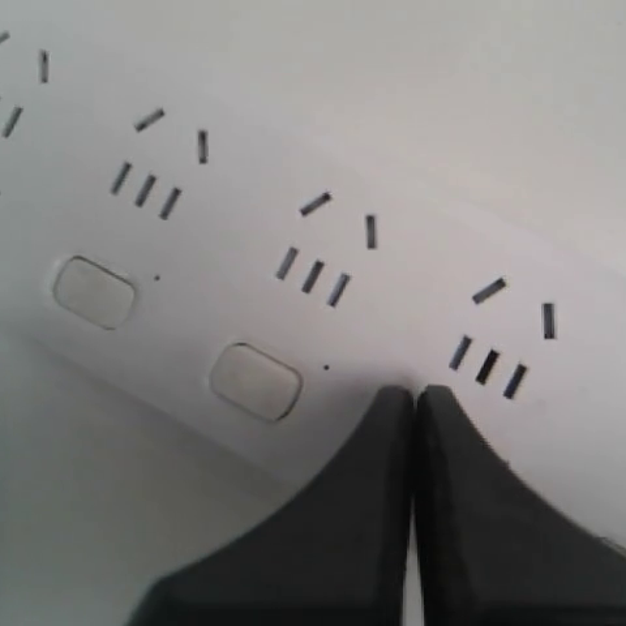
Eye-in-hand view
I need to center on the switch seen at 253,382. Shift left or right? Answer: From what I can see, left.
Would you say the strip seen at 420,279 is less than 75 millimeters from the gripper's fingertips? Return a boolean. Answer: True
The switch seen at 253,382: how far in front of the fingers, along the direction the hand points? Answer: The switch seen at 253,382: 21 millimeters.
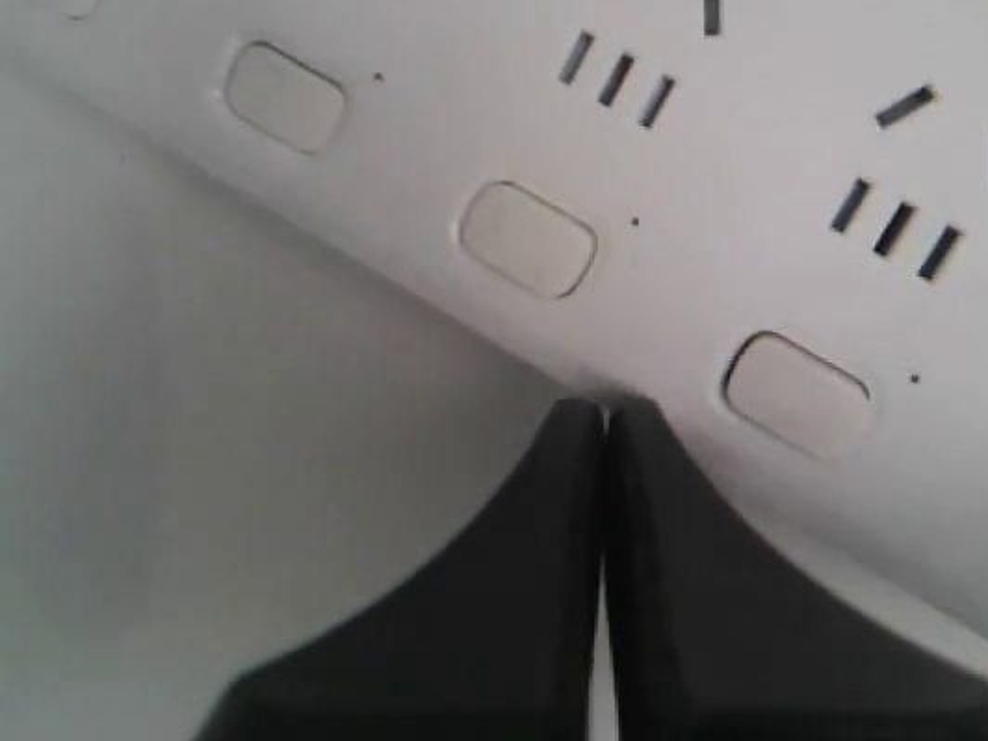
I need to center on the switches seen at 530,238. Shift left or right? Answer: From what I can see, left.
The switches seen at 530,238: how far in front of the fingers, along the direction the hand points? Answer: The switches seen at 530,238: 19 millimeters.
